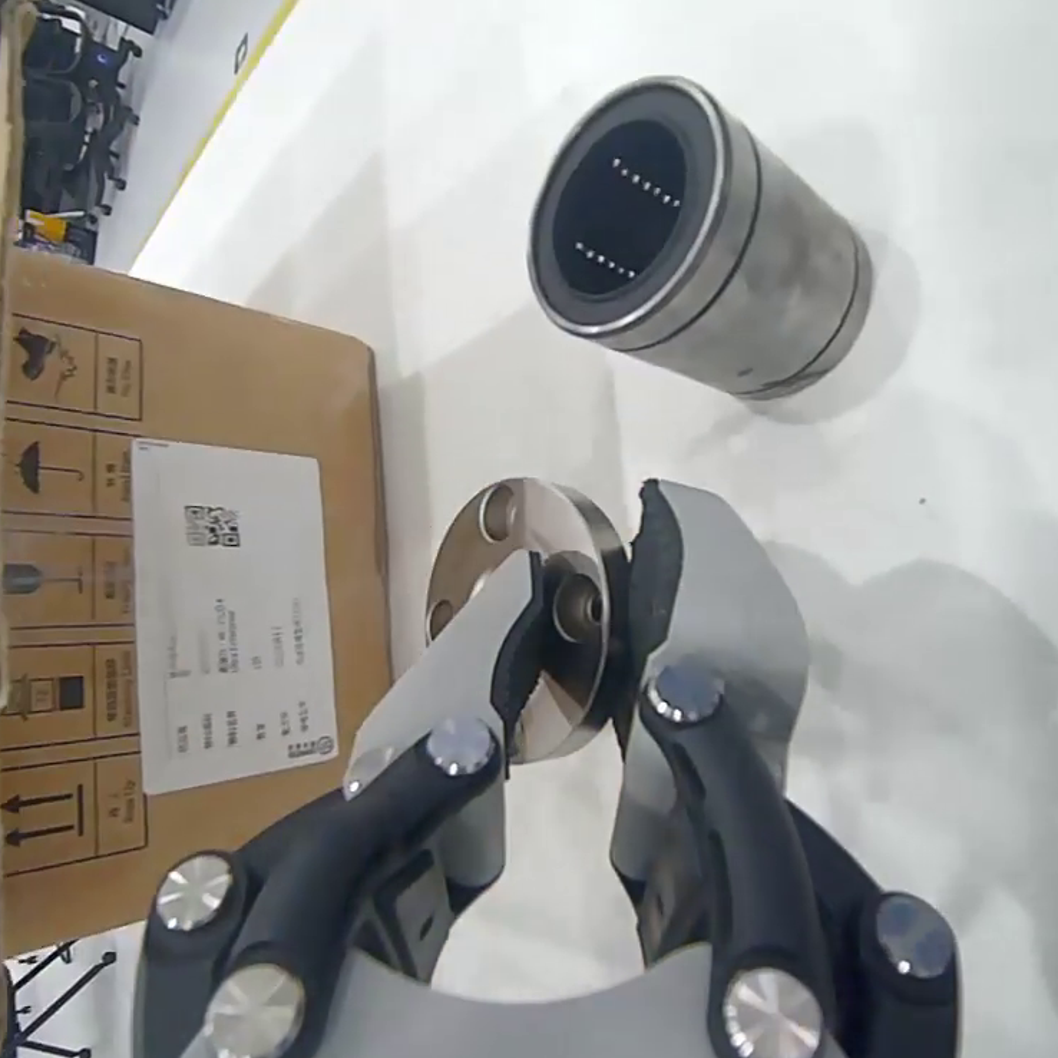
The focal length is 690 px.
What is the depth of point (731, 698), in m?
0.090
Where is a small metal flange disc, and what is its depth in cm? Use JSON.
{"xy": [483, 541], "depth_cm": 14.1}
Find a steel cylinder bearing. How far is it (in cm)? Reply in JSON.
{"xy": [708, 241], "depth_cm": 12.3}
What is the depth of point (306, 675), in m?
0.270
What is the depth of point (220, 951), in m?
0.066
